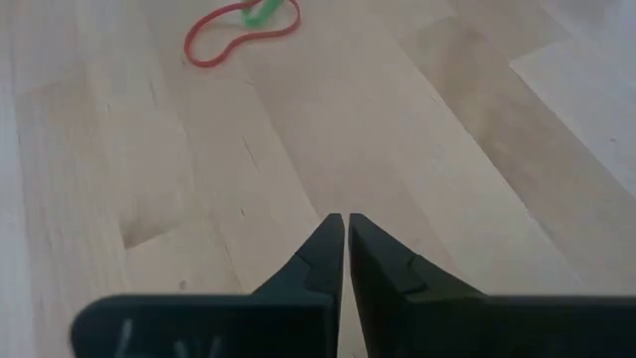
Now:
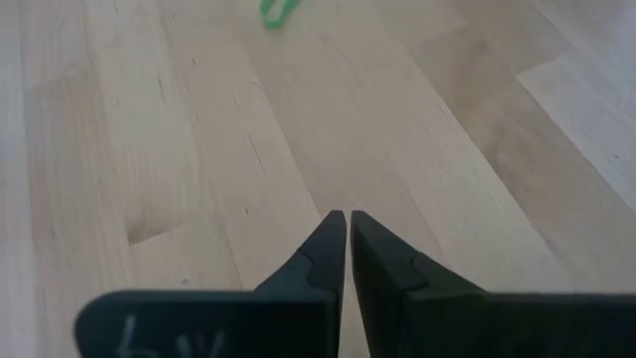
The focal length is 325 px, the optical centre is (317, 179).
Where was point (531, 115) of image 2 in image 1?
[526, 103]
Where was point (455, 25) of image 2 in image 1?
[447, 15]
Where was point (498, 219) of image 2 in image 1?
[496, 209]
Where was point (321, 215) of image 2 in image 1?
[317, 212]
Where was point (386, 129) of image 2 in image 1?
[380, 123]
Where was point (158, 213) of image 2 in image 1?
[153, 216]
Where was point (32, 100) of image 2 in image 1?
[23, 108]
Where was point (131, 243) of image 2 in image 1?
[127, 247]
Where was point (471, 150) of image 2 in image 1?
[467, 141]
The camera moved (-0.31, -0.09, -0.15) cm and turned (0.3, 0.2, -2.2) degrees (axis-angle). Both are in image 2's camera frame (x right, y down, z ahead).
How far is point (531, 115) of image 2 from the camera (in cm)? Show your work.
Match in image 1: (526, 103)
Lens distortion: small
Corrected for the turn = (526, 103) rotated by (-0.3, -0.2, 2.2) degrees = (527, 113)
Disparity in x = 527 - 531 = -4 px, too small to triangulate
Estimated depth ≈ 18.5 cm
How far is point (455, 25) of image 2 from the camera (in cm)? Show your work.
Match in image 1: (447, 15)
Lens distortion: small
Corrected for the turn = (447, 15) rotated by (-0.3, -0.2, 2.2) degrees = (451, 22)
Disparity in x = 451 - 455 = -4 px, too small to triangulate
Estimated depth ≈ 21.7 cm
